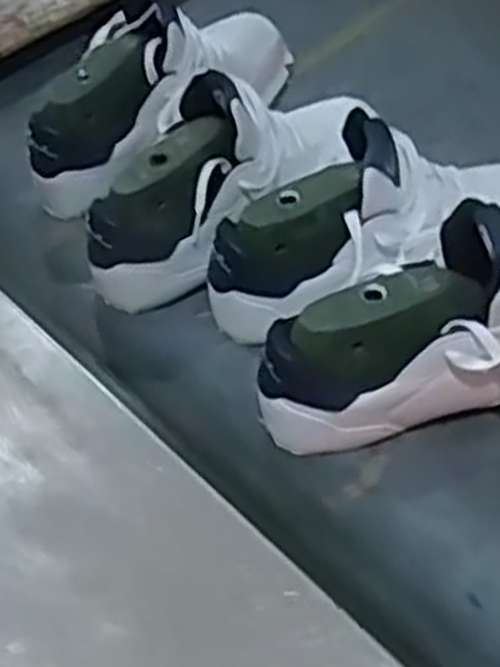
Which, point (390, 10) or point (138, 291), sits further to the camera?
point (390, 10)

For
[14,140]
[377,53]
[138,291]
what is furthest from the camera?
[377,53]

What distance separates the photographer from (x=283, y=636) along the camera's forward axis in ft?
1.595

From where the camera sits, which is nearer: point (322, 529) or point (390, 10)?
point (322, 529)

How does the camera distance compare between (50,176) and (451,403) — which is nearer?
(451,403)

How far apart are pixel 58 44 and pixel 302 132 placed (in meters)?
0.281

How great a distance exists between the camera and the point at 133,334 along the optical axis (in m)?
0.686

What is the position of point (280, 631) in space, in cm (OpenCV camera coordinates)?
(1.6, 15.7, 48.8)

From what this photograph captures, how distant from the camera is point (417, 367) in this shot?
1.851ft

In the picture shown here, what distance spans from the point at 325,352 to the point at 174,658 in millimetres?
199

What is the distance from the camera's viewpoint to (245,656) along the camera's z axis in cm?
48.1

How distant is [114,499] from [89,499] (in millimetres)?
16

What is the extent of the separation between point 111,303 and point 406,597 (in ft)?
1.011

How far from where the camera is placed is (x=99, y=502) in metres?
0.544

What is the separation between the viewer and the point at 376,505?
1.919ft

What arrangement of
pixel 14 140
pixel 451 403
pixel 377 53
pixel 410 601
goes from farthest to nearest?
1. pixel 377 53
2. pixel 14 140
3. pixel 451 403
4. pixel 410 601

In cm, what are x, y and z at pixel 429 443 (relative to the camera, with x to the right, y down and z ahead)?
(11.6, 7.2, 62.0)

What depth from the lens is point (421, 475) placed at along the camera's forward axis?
59.9 centimetres

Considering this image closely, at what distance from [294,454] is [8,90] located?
0.472 meters

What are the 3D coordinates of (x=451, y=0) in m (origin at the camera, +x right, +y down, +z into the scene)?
(0.196, -0.327, 0.948)

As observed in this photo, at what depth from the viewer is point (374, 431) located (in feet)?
1.971

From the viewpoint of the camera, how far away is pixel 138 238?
655mm

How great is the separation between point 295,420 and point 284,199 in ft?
0.487
